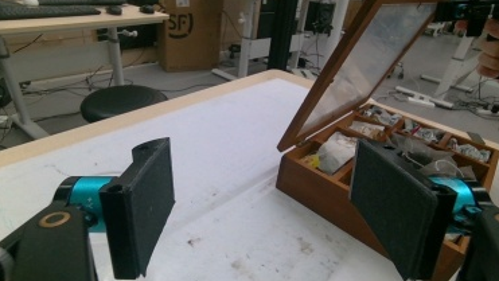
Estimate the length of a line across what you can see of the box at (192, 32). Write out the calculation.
Physical span: about 53.7 cm
Endpoints: (158, 32), (219, 32)
Span in pixels = 219 - 158 = 61 px
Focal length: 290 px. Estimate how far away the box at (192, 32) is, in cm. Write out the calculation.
Depth = focal length * physical span / span in pixels = 290 * 53.7 / 61 = 255.3 cm
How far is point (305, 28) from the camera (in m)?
2.943
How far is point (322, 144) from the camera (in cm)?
36.8
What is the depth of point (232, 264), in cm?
27.5
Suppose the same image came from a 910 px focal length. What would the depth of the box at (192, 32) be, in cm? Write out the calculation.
Depth = focal length * physical span / span in pixels = 910 * 53.7 / 61 = 801.1 cm
